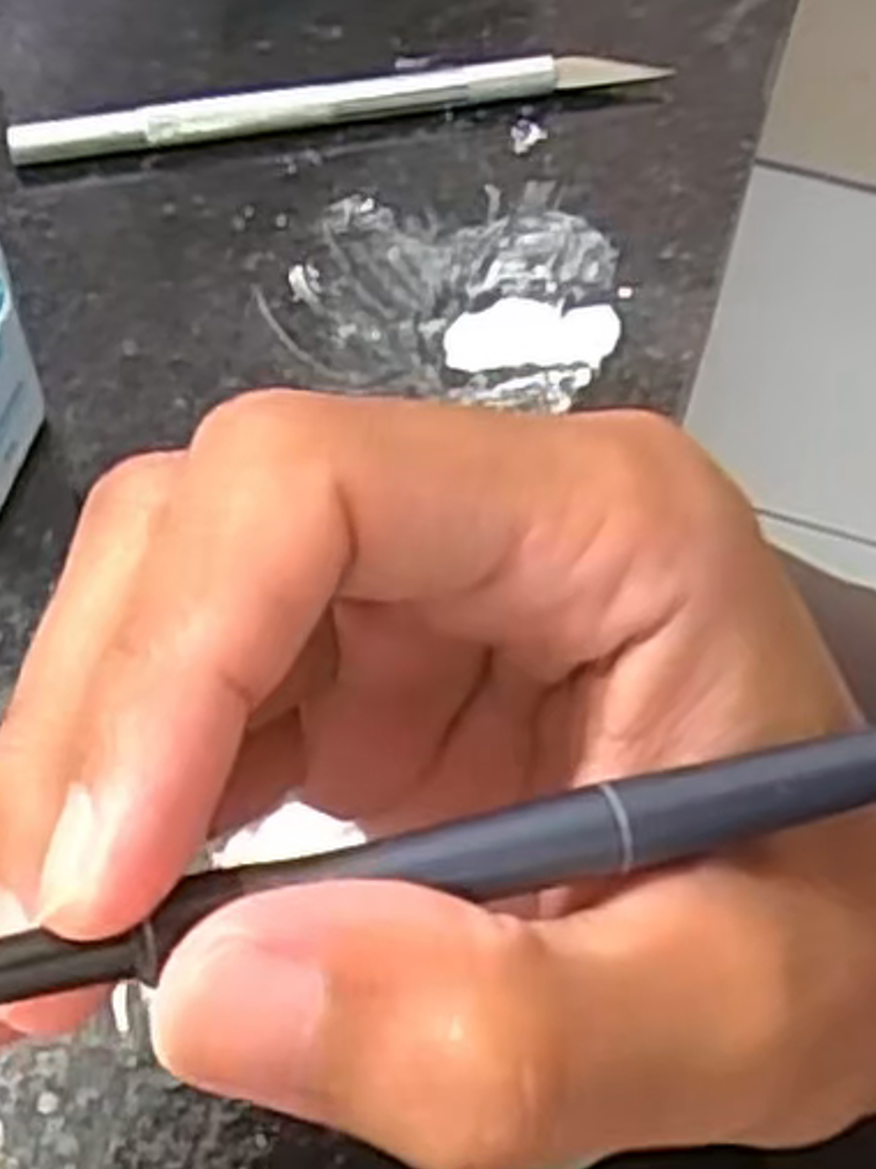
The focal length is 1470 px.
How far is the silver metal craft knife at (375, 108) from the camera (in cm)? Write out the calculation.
Edges: (8, 155), (659, 66)
Physical size parallel to the image plane ≈ 13.8 cm
Size in pixels = √((659 − 8)² + (155 − 66)²) = 657 px
Distance from the camera = focal length × physical size / size in pixels = 1470 × 13.8 / 657 = 30.9 cm
